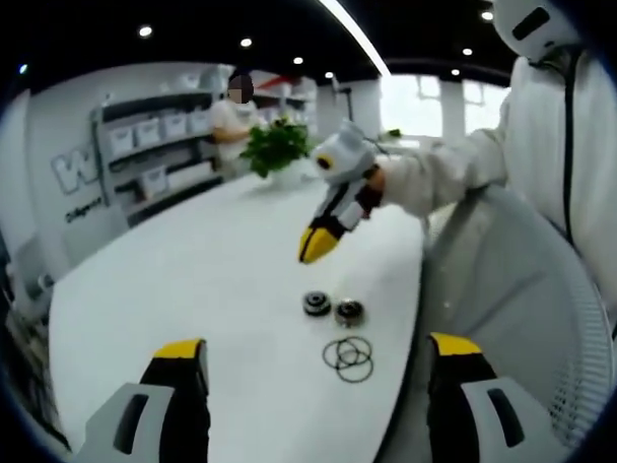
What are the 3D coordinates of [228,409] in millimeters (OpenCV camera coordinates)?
(-91, 198, 168)

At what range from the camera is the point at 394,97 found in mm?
3980

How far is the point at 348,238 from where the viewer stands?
0.495m

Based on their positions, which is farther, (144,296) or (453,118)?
(453,118)

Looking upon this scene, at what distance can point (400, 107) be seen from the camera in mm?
3995

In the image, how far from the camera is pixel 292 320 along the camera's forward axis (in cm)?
29.4

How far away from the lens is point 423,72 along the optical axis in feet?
11.195

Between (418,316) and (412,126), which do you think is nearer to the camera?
(418,316)

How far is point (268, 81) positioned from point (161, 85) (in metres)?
2.448

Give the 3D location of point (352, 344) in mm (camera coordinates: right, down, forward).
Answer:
(56, 143, 243)

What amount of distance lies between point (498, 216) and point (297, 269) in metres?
0.354

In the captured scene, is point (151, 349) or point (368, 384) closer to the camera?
point (368, 384)

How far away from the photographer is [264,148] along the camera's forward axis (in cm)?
86.8

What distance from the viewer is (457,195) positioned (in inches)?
11.07

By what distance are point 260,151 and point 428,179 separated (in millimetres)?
759

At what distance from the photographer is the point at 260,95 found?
290.0 centimetres

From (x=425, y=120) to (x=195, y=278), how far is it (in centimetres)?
516.5
